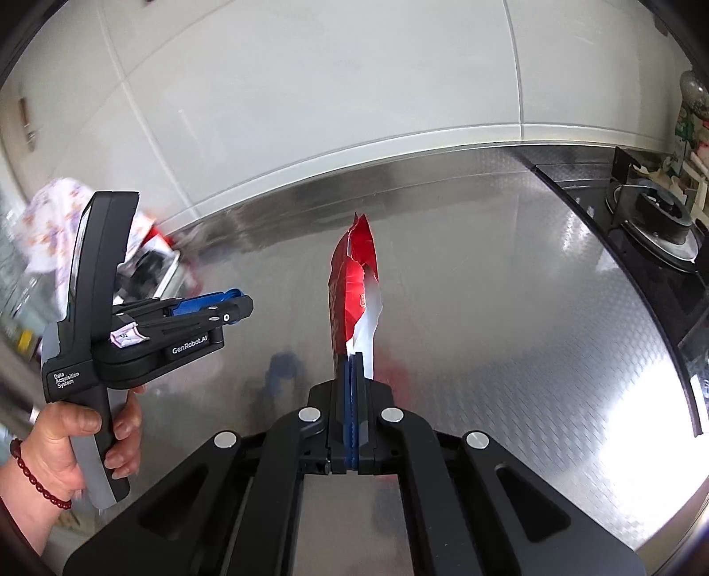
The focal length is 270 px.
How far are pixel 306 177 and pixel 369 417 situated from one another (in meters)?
0.379

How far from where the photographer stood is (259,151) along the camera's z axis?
35.1 cm

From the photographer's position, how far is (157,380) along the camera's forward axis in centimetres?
26.4

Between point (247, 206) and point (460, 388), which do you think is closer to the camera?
point (460, 388)

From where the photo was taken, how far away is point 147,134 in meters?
0.294

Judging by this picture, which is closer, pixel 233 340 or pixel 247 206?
pixel 233 340

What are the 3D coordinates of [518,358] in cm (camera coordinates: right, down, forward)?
(12.8, 5.1, 18.0)

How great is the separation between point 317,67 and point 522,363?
40.0cm

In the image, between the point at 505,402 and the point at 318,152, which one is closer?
the point at 505,402

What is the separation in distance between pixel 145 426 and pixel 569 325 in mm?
451

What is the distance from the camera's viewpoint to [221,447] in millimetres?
63

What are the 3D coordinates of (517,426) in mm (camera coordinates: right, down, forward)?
(114, 93, 148)

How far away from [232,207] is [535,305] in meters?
0.447

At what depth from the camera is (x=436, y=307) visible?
0.233 m

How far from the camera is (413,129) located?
0.332 metres

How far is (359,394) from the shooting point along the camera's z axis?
0.092 meters

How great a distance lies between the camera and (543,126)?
297 mm

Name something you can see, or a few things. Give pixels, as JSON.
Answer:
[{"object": "black gas stove", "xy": [665, 222]}]
